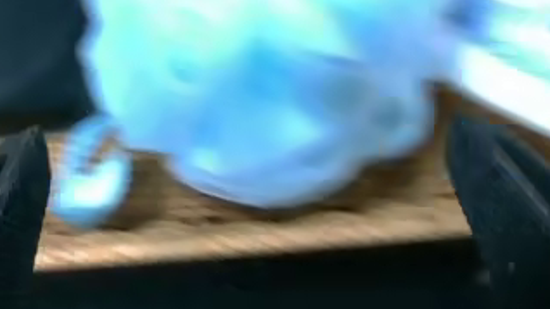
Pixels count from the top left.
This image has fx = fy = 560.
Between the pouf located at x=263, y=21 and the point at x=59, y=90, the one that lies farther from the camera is the point at x=59, y=90.
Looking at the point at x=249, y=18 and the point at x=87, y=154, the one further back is the point at x=87, y=154.
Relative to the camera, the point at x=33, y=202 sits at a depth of 10.6 cm.
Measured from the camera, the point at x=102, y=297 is 26.0 cm away.
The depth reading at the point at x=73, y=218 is 23.4 cm.
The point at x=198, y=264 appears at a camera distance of 26.5 cm.
